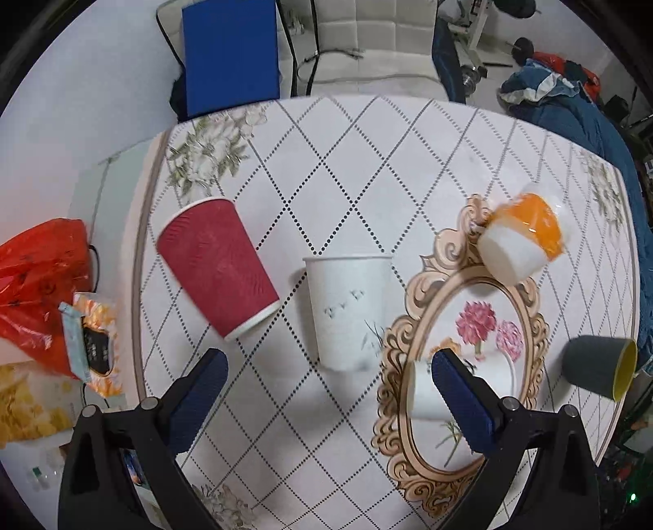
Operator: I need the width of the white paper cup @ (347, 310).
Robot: Approx. 59 millimeters
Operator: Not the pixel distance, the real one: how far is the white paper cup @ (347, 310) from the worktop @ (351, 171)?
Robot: Approx. 158 millimeters
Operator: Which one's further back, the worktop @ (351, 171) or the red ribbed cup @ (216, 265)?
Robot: The worktop
